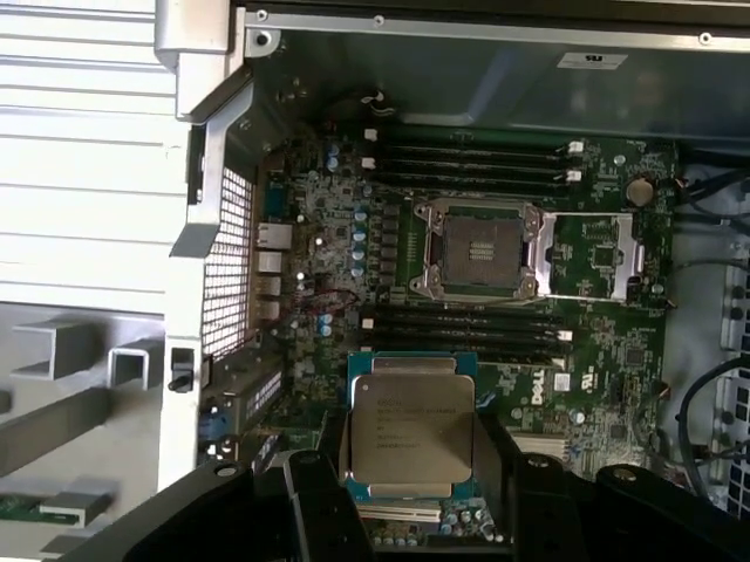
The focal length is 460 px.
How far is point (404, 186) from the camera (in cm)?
34.3
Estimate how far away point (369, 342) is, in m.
0.336
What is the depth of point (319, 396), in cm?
35.3
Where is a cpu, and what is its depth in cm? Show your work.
Pixel: (414, 427)
Edges: (405, 496), (409, 352)
Size in the image = sqrt((409 - 405)^2 + (496 - 352)^2) = 144 px
True size: about 5.0 cm
Depth = focal length * true size / size in the image = 460 * 5.0 / 144 = 16.0 cm
